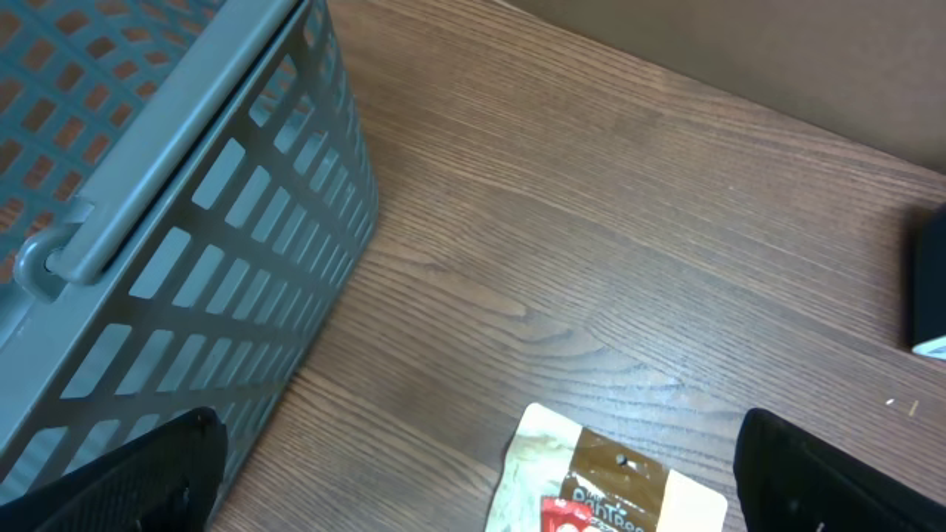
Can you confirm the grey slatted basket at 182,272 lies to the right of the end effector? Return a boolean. false
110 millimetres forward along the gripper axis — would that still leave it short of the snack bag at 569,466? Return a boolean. true
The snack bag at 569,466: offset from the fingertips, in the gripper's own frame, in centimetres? right by 6.9 centimetres, then down by 21.2 centimetres, then forward by 17.9 centimetres
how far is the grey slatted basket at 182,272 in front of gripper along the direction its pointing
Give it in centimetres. 8.6 centimetres
